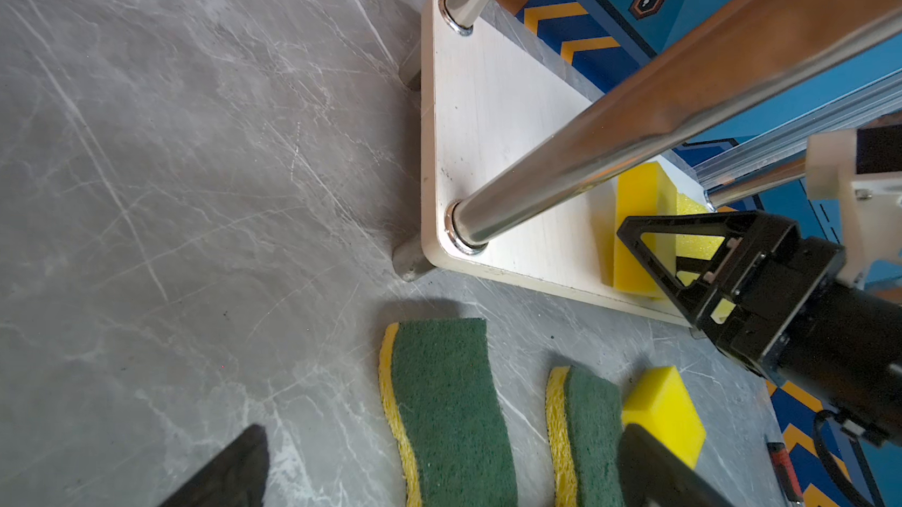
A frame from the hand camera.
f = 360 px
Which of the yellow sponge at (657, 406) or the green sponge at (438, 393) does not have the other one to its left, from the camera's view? The green sponge
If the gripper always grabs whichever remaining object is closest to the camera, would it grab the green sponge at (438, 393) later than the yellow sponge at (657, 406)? No
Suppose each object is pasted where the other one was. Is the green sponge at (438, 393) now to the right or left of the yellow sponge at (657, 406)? Right
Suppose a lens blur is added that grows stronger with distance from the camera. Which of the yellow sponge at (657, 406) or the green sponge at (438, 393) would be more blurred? The yellow sponge
